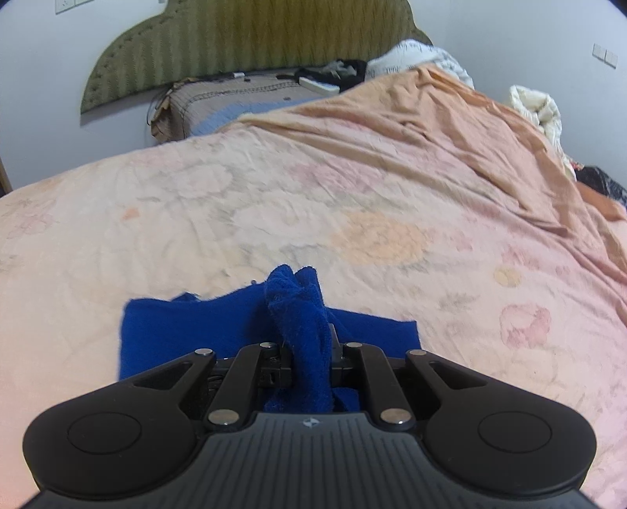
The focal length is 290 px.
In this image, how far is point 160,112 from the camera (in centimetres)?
94.9

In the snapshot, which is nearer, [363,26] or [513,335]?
[513,335]

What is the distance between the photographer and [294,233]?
313mm

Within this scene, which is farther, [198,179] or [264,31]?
[264,31]

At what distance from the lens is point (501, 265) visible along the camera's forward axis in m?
0.29

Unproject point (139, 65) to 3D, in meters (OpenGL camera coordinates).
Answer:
(-0.683, 0.787, -0.840)

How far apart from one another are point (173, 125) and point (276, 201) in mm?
861

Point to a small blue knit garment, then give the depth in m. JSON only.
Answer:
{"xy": [187, 333], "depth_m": 0.208}

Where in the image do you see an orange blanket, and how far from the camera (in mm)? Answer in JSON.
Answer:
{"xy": [451, 125], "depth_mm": 492}

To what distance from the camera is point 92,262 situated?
0.27 meters

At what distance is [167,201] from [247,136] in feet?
0.71

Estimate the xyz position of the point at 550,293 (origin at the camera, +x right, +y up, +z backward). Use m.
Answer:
(0.287, -0.038, -0.263)

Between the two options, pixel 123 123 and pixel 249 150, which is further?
pixel 123 123

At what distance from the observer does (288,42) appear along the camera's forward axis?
1.11m

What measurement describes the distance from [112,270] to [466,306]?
362 millimetres

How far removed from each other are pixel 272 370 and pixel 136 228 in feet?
0.96

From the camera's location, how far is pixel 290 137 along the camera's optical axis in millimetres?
478

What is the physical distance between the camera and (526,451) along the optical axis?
0.123ft

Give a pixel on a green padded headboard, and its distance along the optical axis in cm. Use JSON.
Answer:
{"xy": [250, 43], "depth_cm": 102.9}

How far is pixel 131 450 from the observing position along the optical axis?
4.2 cm

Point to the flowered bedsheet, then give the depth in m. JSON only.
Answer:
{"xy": [274, 219], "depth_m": 0.328}
